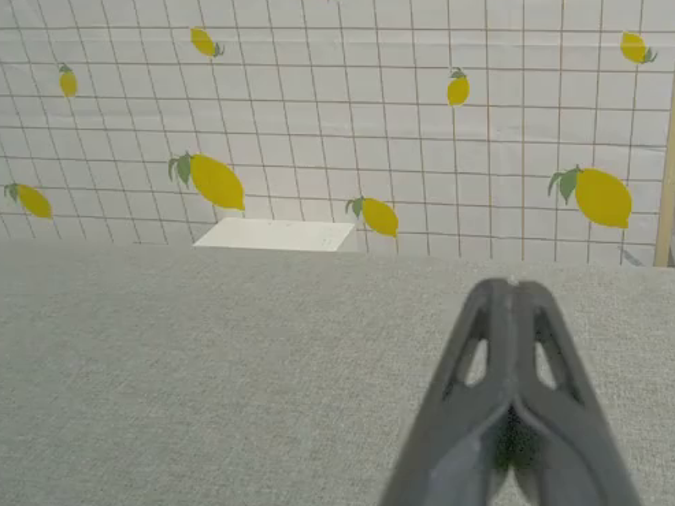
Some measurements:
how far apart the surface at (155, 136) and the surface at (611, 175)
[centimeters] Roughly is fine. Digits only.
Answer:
69
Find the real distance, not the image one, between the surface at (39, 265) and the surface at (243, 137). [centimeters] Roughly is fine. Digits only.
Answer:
55
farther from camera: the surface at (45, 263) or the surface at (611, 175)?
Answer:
surface at (611, 175)
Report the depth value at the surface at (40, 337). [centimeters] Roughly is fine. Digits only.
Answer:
44
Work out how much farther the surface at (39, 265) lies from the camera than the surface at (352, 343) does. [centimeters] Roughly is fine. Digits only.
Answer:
17
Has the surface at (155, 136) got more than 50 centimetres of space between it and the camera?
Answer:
Yes
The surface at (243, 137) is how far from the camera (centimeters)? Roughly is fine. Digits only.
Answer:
106
